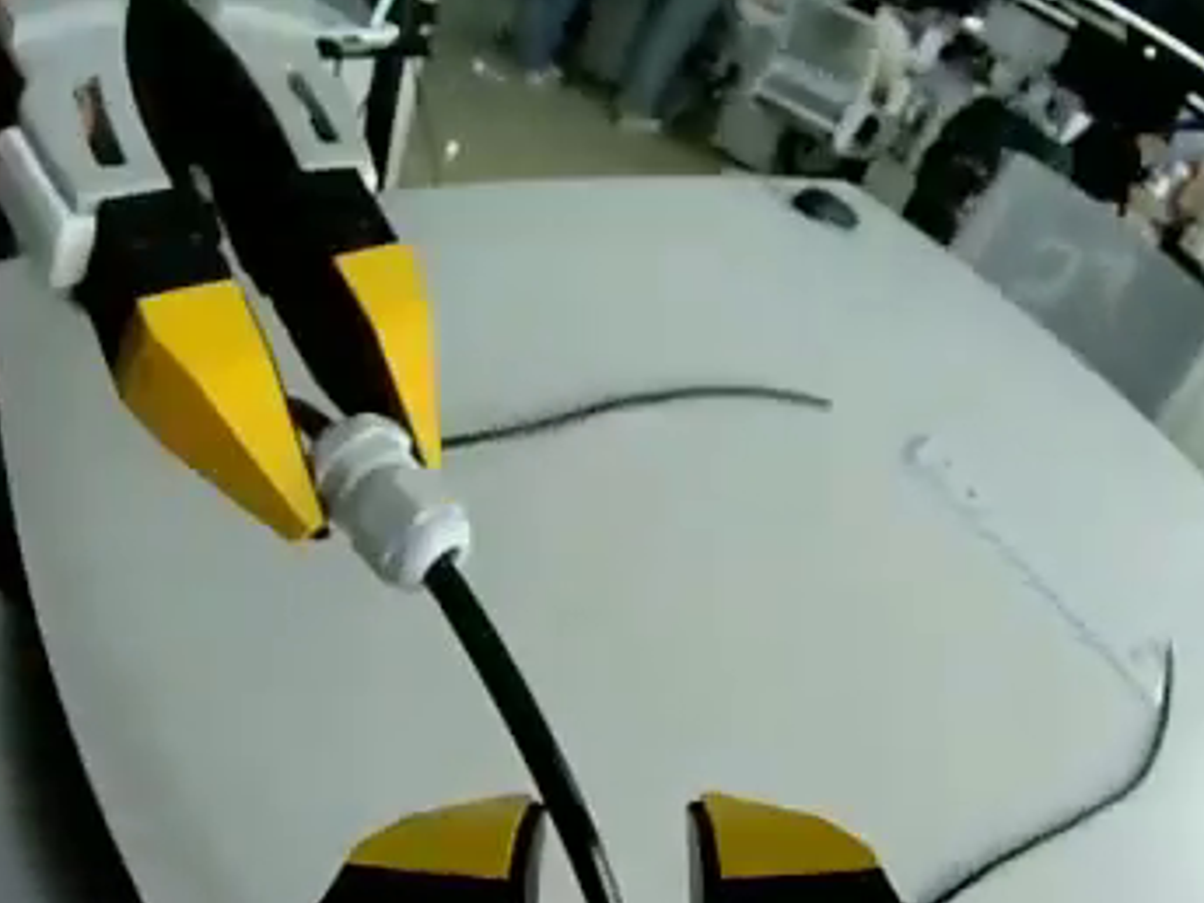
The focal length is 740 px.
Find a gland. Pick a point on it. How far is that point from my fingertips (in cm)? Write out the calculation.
Where the fingertips would meet: pixel (610, 782), depth ≈ 12.5 cm
Gland: pixel (386, 495), depth ≈ 12.2 cm
Ahead = object depth - fingertip depth = 12.2 - 12.5 = -0.3 cm
Right of the fingertips ≈ -3.8 cm
Down from the fingertips ≈ -5.3 cm
Total distance = √(ahead² + right² + down²) = √((-0.3)² + (-3.8)² + (-5.3)²) = 6.5 cm
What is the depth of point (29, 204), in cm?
9.6
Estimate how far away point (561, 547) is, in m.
0.38
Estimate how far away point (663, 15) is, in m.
3.14
